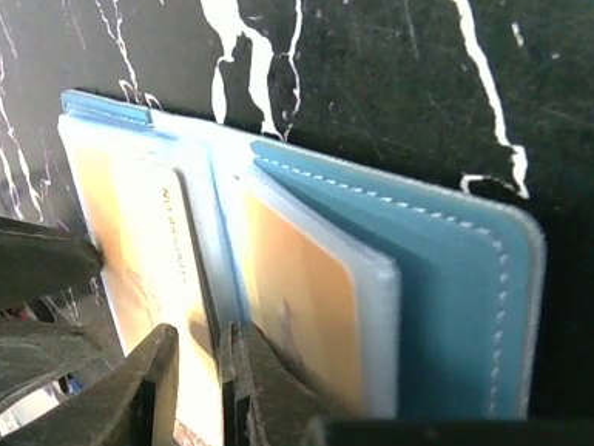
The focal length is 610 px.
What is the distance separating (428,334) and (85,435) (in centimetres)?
5.1

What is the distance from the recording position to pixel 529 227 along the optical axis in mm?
75

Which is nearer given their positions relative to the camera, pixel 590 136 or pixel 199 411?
pixel 590 136

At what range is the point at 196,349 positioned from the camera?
0.156 m

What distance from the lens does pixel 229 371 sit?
11.1 centimetres

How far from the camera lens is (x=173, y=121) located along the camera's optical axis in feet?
0.461

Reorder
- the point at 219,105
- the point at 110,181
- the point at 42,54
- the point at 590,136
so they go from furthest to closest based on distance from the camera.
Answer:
the point at 42,54 → the point at 110,181 → the point at 219,105 → the point at 590,136

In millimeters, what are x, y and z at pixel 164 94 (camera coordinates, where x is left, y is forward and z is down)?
(31, 143, -30)

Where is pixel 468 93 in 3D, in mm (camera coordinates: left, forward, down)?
(-22, 83, -17)

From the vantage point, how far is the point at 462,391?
90 mm

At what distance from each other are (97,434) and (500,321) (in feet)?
0.176

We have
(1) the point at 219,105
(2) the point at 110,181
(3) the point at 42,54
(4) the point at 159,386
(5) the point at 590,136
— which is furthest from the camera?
(3) the point at 42,54

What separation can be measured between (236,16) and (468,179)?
0.174ft

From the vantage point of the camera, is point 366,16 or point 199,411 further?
point 199,411

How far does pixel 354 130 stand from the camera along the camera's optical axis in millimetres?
100

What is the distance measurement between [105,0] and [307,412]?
0.370 feet

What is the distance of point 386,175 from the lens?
93 mm

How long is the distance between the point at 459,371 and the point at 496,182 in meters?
0.027

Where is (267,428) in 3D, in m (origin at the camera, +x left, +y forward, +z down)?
(0.004, 0.078, 0.027)

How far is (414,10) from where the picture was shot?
84mm

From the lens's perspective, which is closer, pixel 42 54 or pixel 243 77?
pixel 243 77

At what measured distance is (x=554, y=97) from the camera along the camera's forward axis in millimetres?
74

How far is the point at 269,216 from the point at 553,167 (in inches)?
2.01
